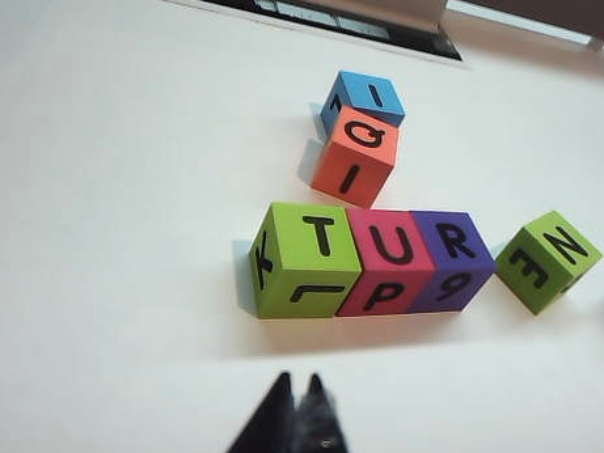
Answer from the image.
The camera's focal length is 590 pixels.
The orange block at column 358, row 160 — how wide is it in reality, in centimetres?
That'd be about 5.1cm.

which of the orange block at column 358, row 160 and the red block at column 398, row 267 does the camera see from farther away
The orange block, it's more distant.

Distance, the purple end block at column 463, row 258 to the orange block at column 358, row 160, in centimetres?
roughly 10.7cm

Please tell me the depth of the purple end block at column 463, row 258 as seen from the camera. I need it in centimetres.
Estimated at 39.4cm.

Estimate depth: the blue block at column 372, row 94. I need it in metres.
I'd say 0.504m.

